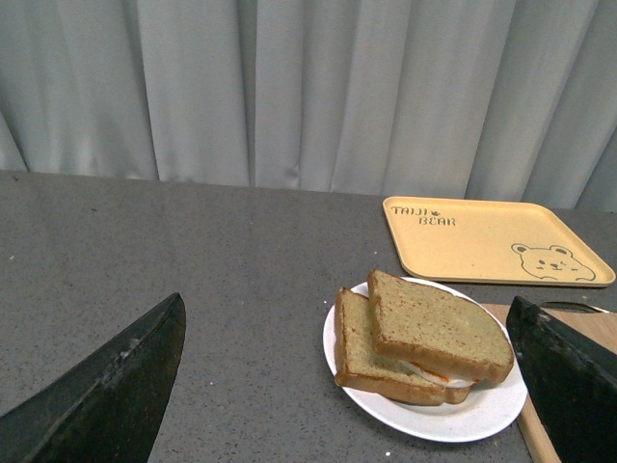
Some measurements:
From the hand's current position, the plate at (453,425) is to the right.
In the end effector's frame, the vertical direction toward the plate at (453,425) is down.
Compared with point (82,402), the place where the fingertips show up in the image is higher.
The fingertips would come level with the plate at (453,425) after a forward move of 12.4 cm.
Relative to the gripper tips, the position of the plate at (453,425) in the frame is lower.
